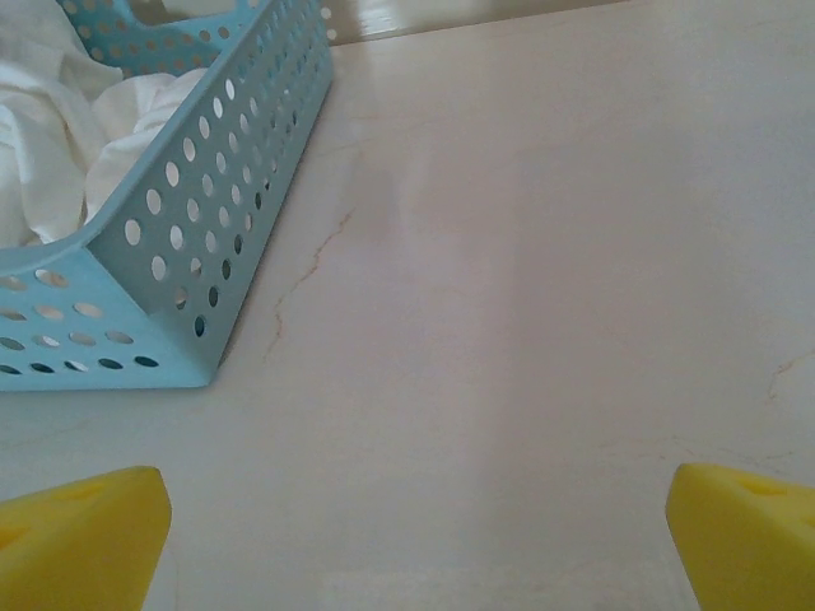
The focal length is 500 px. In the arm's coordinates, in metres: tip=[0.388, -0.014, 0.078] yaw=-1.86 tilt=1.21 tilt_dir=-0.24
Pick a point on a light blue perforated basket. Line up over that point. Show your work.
Light blue perforated basket: at (190, 242)
Where the gripper would land: (448, 582)
Offset right in the image: about -0.081 m
Offset up in the image: about 0.099 m
Image right, in the arm's axes = (cos(yaw), sin(yaw)) = (cos(-1.86), sin(-1.86)) = (-0.285, -0.958)
Image up, in the arm's axes = (-sin(yaw), cos(yaw)) = (0.958, -0.285)
Move = offset right * image right + offset up * image up = -0.081 * (-0.285, -0.958) + 0.099 * (0.958, -0.285) = (0.118, 0.049) m
Goal = tip + move = (0.388, -0.014) + (0.118, 0.049) = (0.506, 0.035) m
Distance to move = sqrt(0.118^2 + 0.049^2) = 0.128 m
Lined up to begin with (within 0.02 m)? 0.128 >= 0.02, so no
